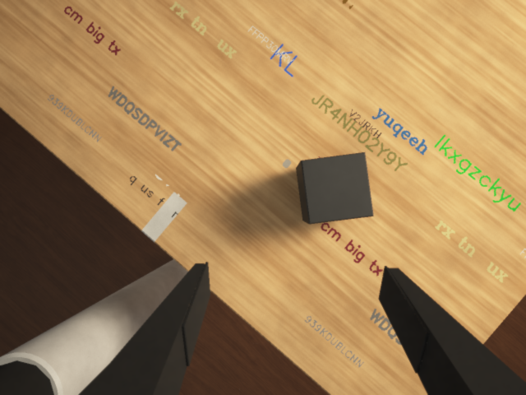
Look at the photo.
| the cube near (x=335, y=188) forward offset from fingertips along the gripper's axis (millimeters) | 139 |
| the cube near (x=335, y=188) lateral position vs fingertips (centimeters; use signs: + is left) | -4 |
